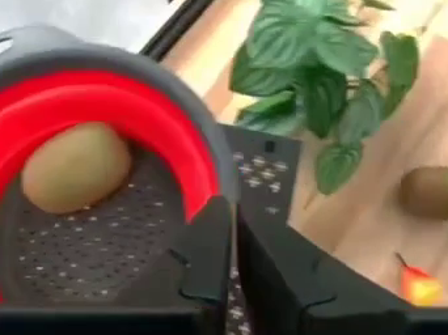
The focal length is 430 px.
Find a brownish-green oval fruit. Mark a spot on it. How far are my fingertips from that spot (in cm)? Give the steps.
Where the fingertips would meet: at (233, 224), depth ≈ 11.0 cm
Brownish-green oval fruit: at (76, 170), depth ≈ 26.1 cm
Forward = object depth - fingertip depth = 26.1 - 11.0 = 15.1 cm
Right of the fingertips ≈ -8.2 cm
Down from the fingertips ≈ -0.6 cm
Distance = √(forward² + right² + down²) = √(15.1² + (-8.2)² + (-0.6)²) = 17.2 cm
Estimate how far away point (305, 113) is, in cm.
36.0
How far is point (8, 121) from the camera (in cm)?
27.6
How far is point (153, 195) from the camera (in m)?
0.289
